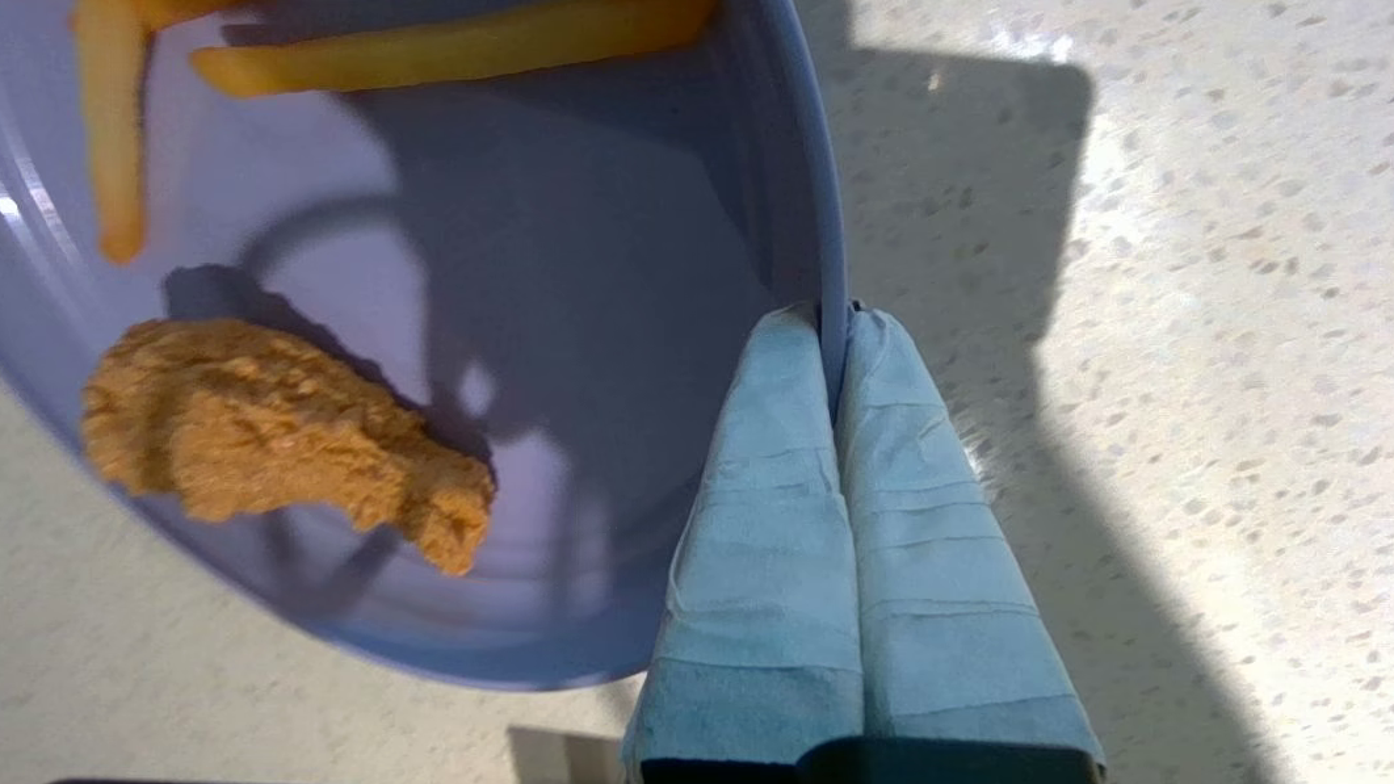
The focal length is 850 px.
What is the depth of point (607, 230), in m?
0.167
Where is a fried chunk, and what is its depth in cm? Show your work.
Position in the image: (280, 437)
Endpoints: (275, 510), (311, 343)
Span in pixels = sqrt((311 - 275)**2 + (510 - 343)**2) = 171 px
Real span ~ 3.6 cm
Distance = focal length * real span / span in pixels = 850 * 3.6 / 171 = 17.9 cm
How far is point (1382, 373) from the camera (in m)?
0.164
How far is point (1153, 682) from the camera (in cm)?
20.9
